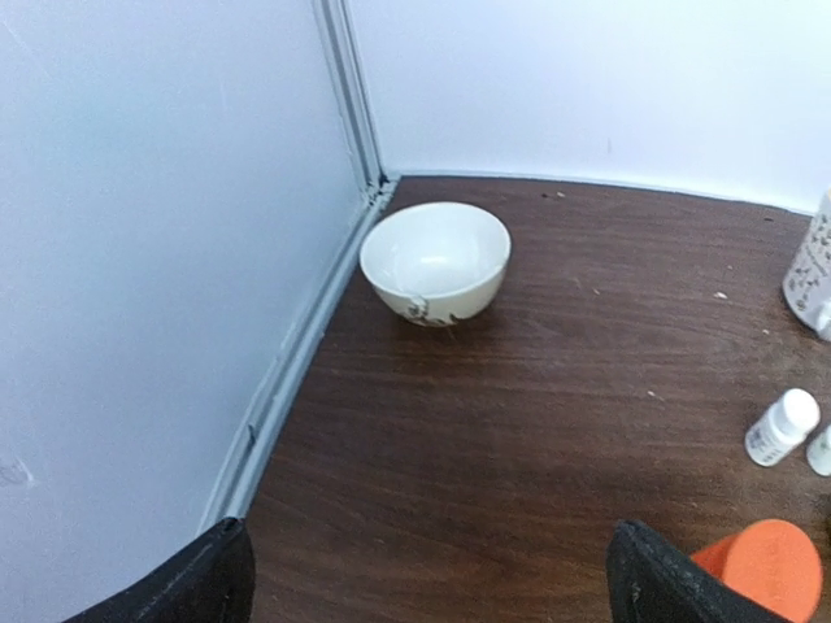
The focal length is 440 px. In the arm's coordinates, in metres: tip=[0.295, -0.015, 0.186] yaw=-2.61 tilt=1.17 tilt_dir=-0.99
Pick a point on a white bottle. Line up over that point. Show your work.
White bottle: pixel (792, 415)
Where the gripper would land: (463, 611)
Gap right in the picture ≈ 0.216 m
Gap up in the picture ≈ 0.075 m
Picture right, in the arm's axes = (cos(yaw), sin(yaw)) = (cos(-2.61), sin(-2.61)) = (-0.862, -0.507)
Picture up, in the arm's axes = (-sin(yaw), cos(yaw)) = (0.507, -0.862)
Move = gap right × picture right + gap up × picture up = 0.216 × (-0.862, -0.507) + 0.075 × (0.507, -0.862) = (-0.148, -0.174) m
New position = tip + move = (0.295, -0.015) + (-0.148, -0.174) = (0.147, -0.189) m
Length of the move = √((-0.148)² + (-0.174)²) = 0.228 m
Already lined up (within 0.02 m)? 0.228 ≥ 0.02, so no
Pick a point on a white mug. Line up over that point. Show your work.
White mug: pixel (806, 286)
Where the gripper would land: (463, 611)
Gap right in the picture ≈ 0.327 m
Gap up in the picture ≈ 0.202 m
Picture right, in the arm's axes = (cos(yaw), sin(yaw)) = (cos(-2.61), sin(-2.61)) = (-0.862, -0.507)
Picture up, in the arm's axes = (-sin(yaw), cos(yaw)) = (0.507, -0.862)
Move = gap right × picture right + gap up × picture up = 0.327 × (-0.862, -0.507) + 0.202 × (0.507, -0.862) = (-0.179, -0.340) m
New position = tip + move = (0.295, -0.015) + (-0.179, -0.340) = (0.116, -0.355) m
Length of the move = √((-0.179)² + (-0.340)²) = 0.384 m
Already lined up (within 0.02 m)? 0.384 ≥ 0.02, so no
